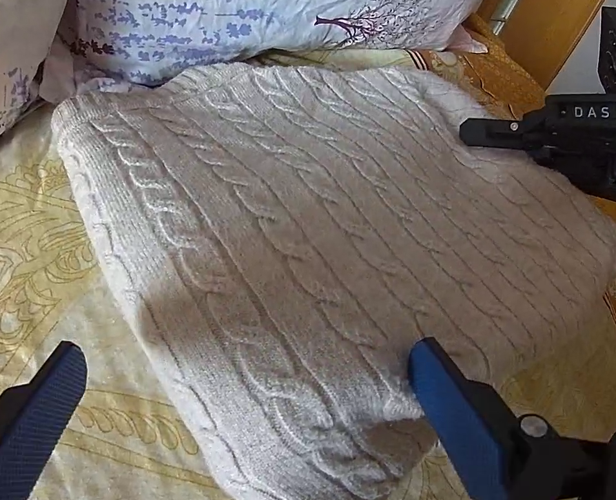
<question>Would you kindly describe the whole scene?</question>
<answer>A light-coloured cable-knit item is spread over a bed with a yellow patterned sheet, and printed pillows lie behind it. Blue and black gripper fingers reach in from the bottom, and another black gripper part is visible on the right.</answer>
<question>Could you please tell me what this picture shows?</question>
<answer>The picture shows a cream cable-knit garment lying on a patterned bed, with robotic gripper parts visible at the edges.</answer>
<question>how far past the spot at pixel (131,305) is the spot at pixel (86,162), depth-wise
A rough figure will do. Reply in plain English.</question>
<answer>The additional distance from the camera to the spot at pixel (86,162), beyond the spot at pixel (131,305), is 3 cm.</answer>
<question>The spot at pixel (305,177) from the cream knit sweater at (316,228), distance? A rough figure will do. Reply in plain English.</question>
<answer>The distance separating the spot at pixel (305,177) and the cream knit sweater at (316,228) is roughly 3 cm.</answer>
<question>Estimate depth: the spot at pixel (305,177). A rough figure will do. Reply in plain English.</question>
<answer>The spot at pixel (305,177) has a depth from the camera of 18 cm.</answer>
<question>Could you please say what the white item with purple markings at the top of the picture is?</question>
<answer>It appears to be a pillow with a purple floral print.</answer>
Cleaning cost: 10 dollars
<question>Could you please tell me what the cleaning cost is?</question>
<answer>The cleaning cost is 10 dollars.</answer>
